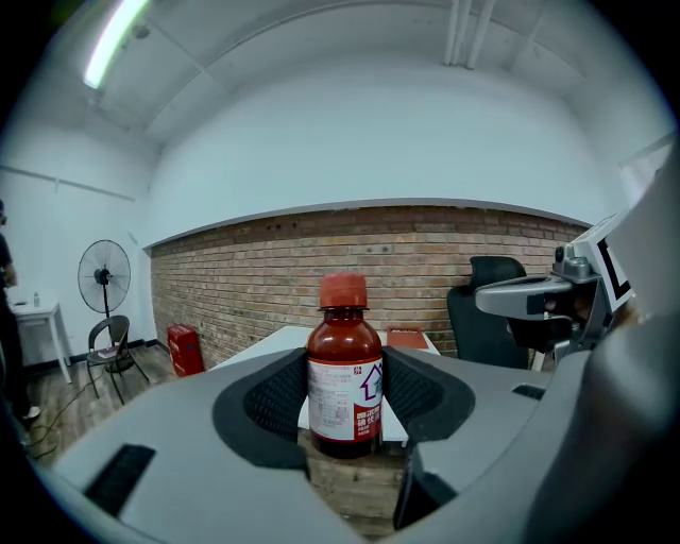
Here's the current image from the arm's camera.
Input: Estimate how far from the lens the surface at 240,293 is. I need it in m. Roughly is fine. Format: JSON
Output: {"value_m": 1.01}
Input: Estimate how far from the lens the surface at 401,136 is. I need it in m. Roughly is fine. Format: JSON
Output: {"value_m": 0.64}
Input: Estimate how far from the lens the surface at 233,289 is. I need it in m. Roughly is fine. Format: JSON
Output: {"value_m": 1.02}
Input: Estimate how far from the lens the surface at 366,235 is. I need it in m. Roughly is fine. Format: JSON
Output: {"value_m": 0.83}
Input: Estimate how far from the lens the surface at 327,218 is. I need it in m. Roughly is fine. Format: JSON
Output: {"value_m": 0.88}
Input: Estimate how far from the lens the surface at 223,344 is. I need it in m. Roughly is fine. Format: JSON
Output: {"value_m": 1.06}
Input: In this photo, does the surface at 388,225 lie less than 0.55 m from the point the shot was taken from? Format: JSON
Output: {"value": false}
